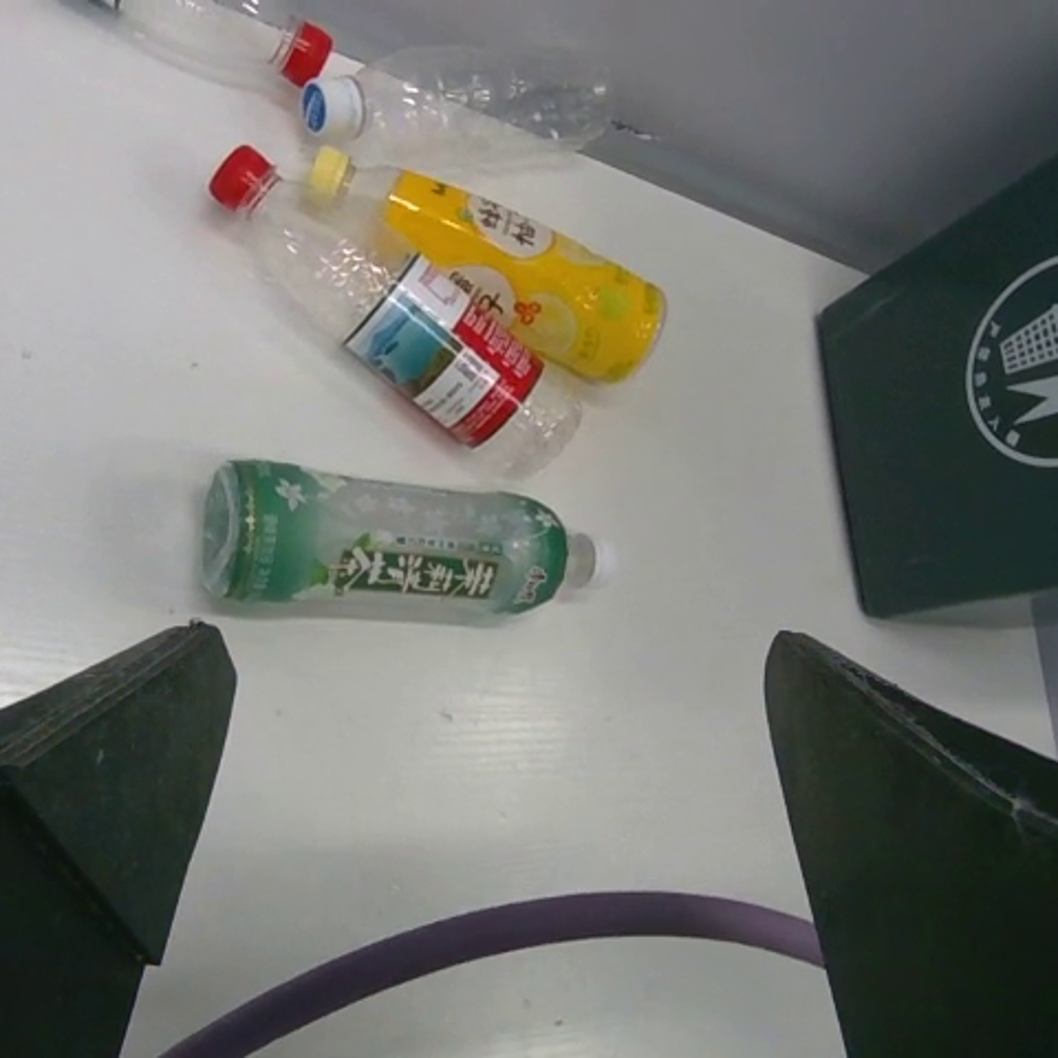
Prompt: If the photo were mistakenly rotated 180 degrees and then flipped left-to-right, which side of centre would the red cap @ <241, 175> be on, left or right?
Response: left

Prompt: If a marble started at the red cap @ <241, 175> and rolled straight toward the left edge of the photo, would it cross the photo's centre line?
Response: no

